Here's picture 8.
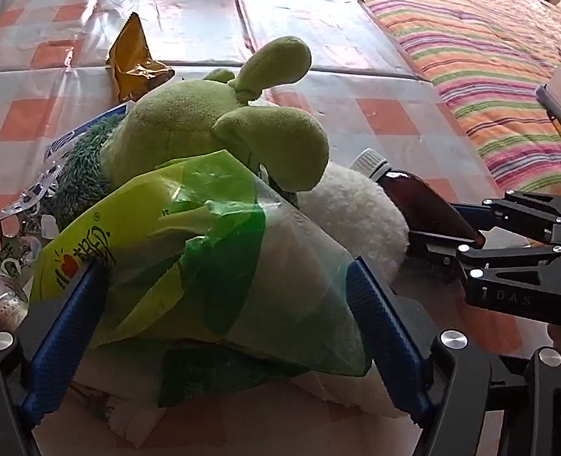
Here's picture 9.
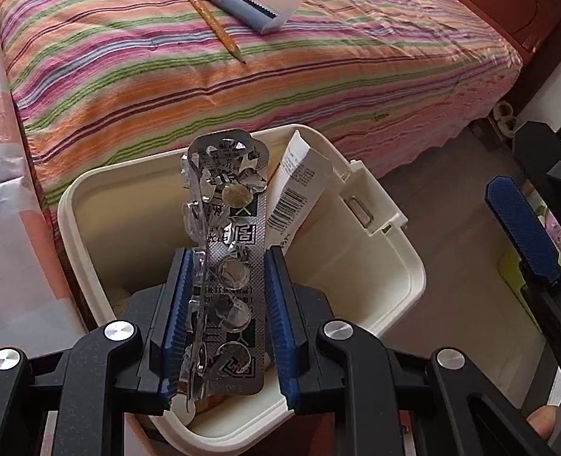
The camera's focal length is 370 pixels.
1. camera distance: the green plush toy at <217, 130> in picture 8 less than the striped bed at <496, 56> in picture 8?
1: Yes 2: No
1: Yes
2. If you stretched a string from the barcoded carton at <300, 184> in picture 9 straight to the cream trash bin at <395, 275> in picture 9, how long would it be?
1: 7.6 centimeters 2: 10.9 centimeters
2: 10.9 centimeters
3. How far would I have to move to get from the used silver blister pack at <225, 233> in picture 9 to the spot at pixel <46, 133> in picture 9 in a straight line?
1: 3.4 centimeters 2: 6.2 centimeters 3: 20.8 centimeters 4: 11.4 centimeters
3: 20.8 centimeters
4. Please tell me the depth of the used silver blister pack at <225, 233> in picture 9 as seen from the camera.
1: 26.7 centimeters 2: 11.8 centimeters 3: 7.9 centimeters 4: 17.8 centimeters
2: 11.8 centimeters
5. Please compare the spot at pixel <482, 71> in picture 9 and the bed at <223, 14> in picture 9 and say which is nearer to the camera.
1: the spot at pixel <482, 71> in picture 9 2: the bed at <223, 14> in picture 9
2: the bed at <223, 14> in picture 9
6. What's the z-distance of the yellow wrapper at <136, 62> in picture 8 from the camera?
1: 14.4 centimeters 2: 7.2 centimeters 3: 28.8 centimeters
3: 28.8 centimeters
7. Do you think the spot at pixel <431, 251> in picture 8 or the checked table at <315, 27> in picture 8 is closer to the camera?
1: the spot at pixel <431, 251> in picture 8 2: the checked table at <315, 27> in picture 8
1: the spot at pixel <431, 251> in picture 8
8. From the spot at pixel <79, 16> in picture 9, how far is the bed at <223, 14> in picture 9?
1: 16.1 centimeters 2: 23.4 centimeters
1: 16.1 centimeters
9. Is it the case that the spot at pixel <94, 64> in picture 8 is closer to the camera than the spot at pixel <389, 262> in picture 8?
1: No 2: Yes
1: No
